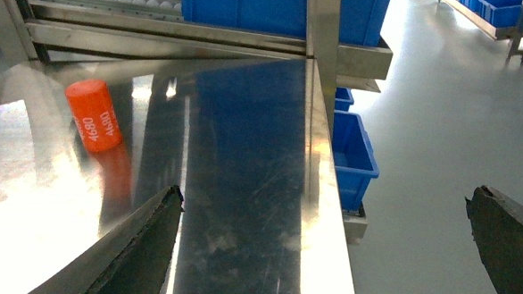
Q: Measured only along the gripper's pointing direction, how far away from the fingertips is the capacitor? Give it in centimeters.
A: I'd say 29.8 centimeters.
